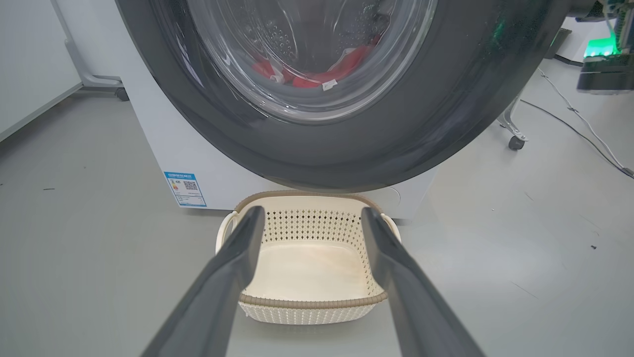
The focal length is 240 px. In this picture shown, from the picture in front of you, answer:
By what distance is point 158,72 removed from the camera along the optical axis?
0.347 m

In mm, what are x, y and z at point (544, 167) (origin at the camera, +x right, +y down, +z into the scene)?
(891, -85, 910)

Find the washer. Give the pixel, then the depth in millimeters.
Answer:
[164,149], 478 millimeters

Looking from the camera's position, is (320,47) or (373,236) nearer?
(373,236)

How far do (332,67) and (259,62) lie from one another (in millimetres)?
123

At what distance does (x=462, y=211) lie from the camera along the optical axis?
0.698 metres

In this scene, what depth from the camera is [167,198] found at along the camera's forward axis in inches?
25.49

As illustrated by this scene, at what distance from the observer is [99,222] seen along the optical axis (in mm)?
573

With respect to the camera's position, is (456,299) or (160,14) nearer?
(160,14)

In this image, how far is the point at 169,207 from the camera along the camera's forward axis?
2.050 ft

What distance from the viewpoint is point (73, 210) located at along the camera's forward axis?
58.9cm

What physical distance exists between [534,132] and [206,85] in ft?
4.753

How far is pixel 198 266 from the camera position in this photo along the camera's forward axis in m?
0.512

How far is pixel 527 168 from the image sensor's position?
2.951 feet

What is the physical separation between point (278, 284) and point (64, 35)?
1211 mm

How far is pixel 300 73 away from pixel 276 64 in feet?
0.145

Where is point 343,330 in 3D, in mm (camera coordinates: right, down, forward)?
(51, 262, 444)

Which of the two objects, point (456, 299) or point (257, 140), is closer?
point (257, 140)
